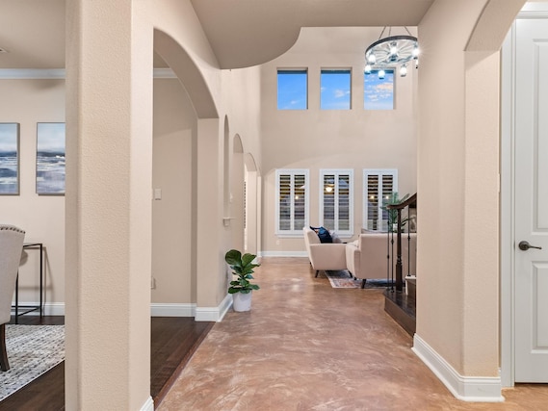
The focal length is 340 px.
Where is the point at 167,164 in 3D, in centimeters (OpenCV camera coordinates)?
(-119, -46, 384)

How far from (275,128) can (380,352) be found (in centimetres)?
732

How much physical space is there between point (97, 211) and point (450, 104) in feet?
7.54

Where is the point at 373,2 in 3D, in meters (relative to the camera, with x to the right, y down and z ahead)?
(0.75, -1.53, 2.53)

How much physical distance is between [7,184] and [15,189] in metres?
0.11

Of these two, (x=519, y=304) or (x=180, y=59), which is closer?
(x=519, y=304)

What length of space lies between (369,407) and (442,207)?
1416mm

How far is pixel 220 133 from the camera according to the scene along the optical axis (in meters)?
3.77

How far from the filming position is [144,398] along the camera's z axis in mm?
1882

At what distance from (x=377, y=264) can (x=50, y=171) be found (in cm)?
452

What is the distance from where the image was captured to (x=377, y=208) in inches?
357

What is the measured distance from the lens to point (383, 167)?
9.12 metres

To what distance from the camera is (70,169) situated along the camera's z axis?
5.55 ft

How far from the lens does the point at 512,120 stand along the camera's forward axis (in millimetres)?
2195

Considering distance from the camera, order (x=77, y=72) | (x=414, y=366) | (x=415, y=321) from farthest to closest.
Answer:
(x=415, y=321)
(x=414, y=366)
(x=77, y=72)

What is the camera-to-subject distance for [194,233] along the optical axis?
3825 mm

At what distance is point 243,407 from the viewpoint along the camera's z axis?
2.03 metres

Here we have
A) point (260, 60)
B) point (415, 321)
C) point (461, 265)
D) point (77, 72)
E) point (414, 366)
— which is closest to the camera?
point (77, 72)

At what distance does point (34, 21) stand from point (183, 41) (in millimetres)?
1426

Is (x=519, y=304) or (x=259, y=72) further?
(x=259, y=72)

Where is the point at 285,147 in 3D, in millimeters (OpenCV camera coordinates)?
(321, -1571, 9221)

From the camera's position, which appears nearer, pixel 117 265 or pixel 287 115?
pixel 117 265

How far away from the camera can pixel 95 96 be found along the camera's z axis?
1.68m
